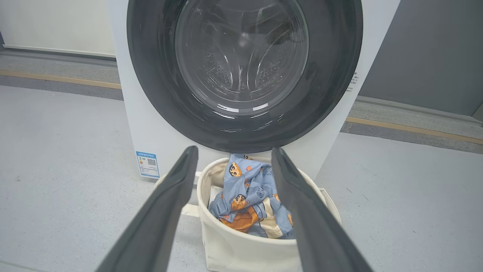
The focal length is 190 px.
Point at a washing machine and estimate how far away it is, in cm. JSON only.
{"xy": [243, 71], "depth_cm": 49.1}
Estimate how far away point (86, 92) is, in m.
1.308
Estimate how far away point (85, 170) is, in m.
0.729
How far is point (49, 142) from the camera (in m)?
0.833
